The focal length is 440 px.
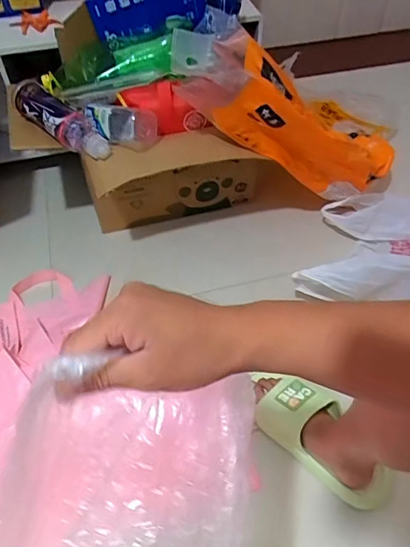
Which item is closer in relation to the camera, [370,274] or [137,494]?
[137,494]

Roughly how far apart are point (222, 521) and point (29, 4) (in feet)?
4.064

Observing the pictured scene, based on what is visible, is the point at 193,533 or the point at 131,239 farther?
the point at 131,239

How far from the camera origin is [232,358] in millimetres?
259

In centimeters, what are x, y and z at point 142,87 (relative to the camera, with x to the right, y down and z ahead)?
(-12.4, -37.2, 87.7)

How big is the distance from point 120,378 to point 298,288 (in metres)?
0.678

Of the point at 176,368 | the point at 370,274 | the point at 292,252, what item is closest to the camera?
the point at 176,368

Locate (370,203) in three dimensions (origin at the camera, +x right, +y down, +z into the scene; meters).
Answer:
(0.394, -0.168, 1.047)

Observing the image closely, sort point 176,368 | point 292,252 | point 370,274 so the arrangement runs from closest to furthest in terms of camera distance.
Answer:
1. point 176,368
2. point 370,274
3. point 292,252

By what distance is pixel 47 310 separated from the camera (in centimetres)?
92.4

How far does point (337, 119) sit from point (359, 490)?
0.880 metres

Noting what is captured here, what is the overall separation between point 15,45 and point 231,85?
57.9 centimetres

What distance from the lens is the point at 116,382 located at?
25.6 centimetres

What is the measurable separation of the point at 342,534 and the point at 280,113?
70.3 centimetres

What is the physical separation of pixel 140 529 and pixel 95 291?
0.733 metres

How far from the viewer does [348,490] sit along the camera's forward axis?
0.670 m

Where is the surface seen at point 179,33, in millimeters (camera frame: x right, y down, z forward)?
(-48, -455, 834)

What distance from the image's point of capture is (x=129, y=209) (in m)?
1.041

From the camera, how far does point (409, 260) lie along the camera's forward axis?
80.7 centimetres

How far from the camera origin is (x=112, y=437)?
0.270 metres

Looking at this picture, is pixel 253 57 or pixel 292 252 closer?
pixel 253 57

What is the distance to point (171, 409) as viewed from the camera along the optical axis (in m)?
0.273

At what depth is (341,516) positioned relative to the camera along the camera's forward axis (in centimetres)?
67.9
